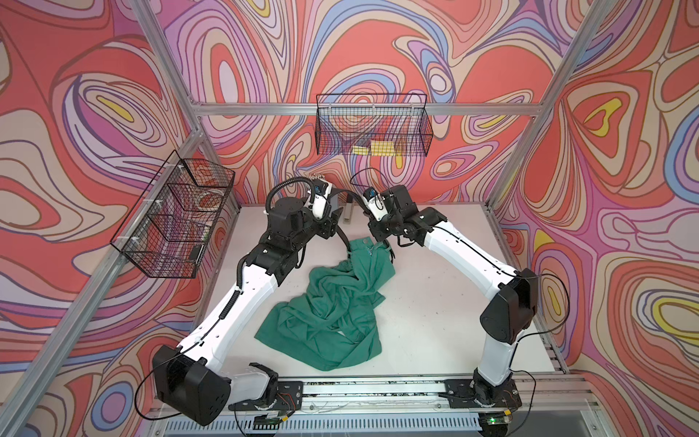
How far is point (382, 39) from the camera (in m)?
0.79
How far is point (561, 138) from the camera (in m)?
0.85
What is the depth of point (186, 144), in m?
0.89
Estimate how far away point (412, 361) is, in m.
0.82
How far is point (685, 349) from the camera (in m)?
0.54
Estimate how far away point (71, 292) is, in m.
0.53
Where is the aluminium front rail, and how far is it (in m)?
(548, 393), 0.766 m
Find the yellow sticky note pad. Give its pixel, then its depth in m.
(376, 151), 0.854 m
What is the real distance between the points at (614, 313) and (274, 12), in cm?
120.1
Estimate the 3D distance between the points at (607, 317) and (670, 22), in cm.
67.9
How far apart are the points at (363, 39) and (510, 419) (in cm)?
113.7
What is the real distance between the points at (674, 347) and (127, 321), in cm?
123.6
